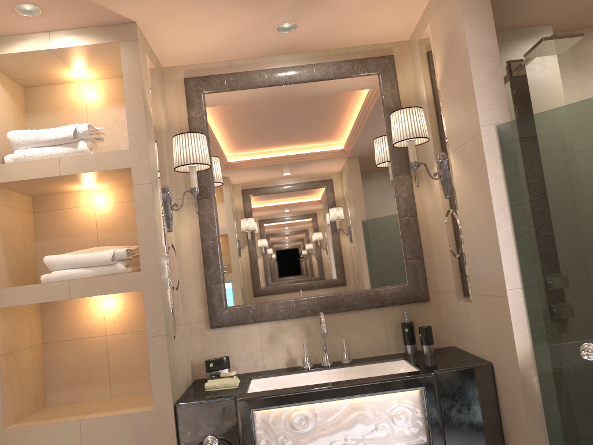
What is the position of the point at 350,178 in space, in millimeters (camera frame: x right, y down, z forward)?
(284, -232, 2690)

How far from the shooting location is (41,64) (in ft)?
7.78

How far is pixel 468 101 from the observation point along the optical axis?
6.78 ft

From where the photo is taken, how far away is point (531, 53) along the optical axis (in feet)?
8.04

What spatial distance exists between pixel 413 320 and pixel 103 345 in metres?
1.54

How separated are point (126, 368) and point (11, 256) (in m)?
0.73

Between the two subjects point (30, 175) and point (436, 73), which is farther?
point (436, 73)

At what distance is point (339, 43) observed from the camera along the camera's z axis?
2.72 metres

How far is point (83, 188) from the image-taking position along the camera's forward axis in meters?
2.48

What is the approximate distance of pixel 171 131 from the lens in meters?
2.71

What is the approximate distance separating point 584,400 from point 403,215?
2.61 metres

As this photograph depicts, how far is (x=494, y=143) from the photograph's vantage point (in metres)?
1.98

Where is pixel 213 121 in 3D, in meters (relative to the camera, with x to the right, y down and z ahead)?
(-0.43, -0.53, 2.71)

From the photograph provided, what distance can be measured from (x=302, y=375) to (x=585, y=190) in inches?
137

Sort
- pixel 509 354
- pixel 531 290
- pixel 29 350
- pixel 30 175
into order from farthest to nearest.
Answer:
1. pixel 531 290
2. pixel 29 350
3. pixel 30 175
4. pixel 509 354

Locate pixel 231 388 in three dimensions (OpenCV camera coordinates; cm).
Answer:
(-28, 73, 226)

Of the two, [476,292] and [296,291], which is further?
[296,291]

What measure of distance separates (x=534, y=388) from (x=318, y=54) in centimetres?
191

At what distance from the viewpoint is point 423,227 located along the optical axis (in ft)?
8.82

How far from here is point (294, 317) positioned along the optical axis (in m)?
2.61

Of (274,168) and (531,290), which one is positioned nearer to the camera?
(274,168)

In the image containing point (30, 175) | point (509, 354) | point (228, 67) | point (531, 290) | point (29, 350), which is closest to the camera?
point (509, 354)

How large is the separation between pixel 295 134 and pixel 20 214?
139 centimetres
